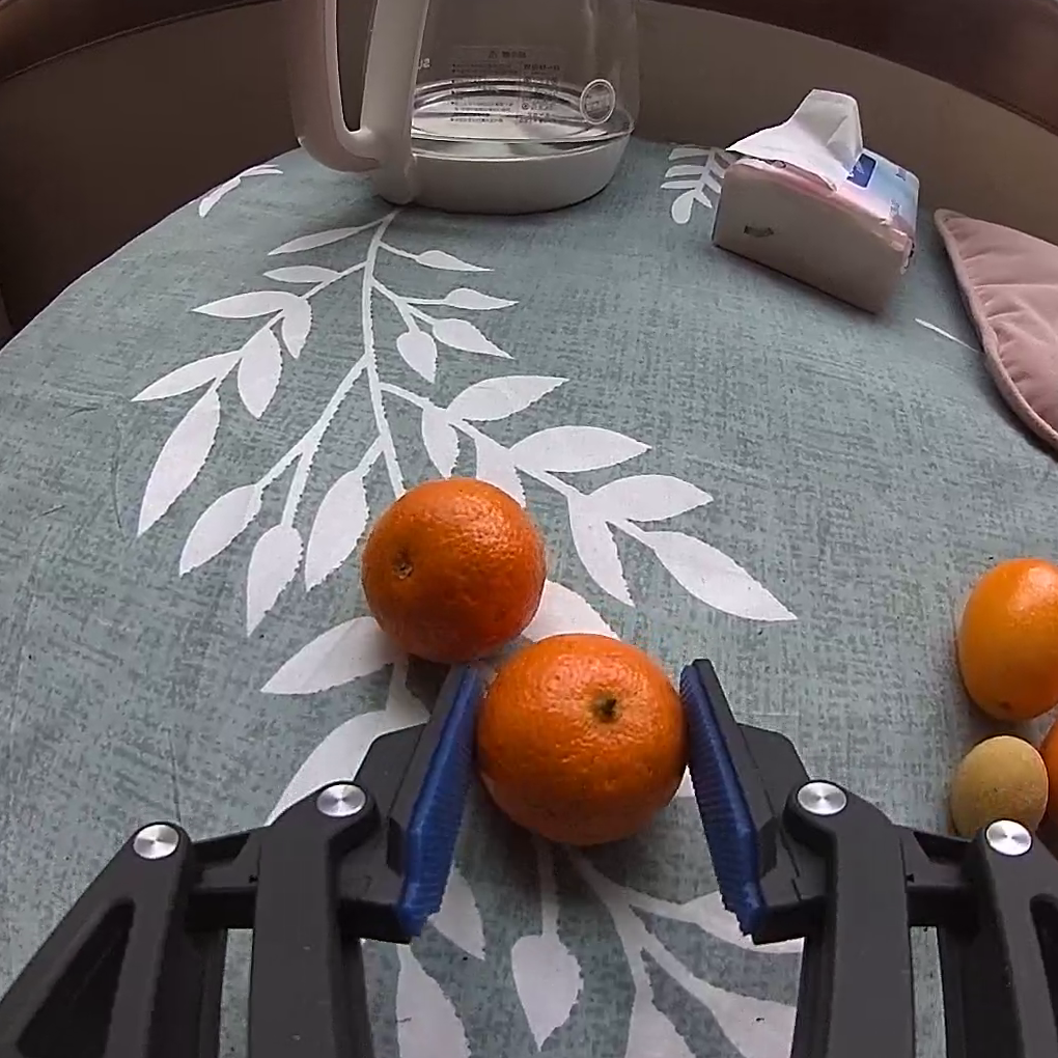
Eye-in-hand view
From the camera's spot, on which side of the tissue pack at (843, 235) should I tell someone to look for the orange at (578, 722), left or right?
left
If objects in the photo were listed from top to bottom, which of the orange at (578, 722) or the kettle at (503, 44) would come earlier?
the kettle
If a depth cutoff kept only the closer of the tissue pack at (843, 235) and the orange at (578, 722), would the tissue pack at (843, 235) be cut out?
yes
Suppose someone insists the tissue pack at (843, 235) is not farther from the camera than the orange at (578, 722). Are they right or wrong?
wrong
To drag the tissue pack at (843, 235) away from the kettle at (503, 44), should I pull it leftward in the picture?
no
In top-left-origin pixel coordinates, would checking whether the y of the tissue pack at (843, 235) is below the y of the orange at (578, 722) numerically return true?
yes
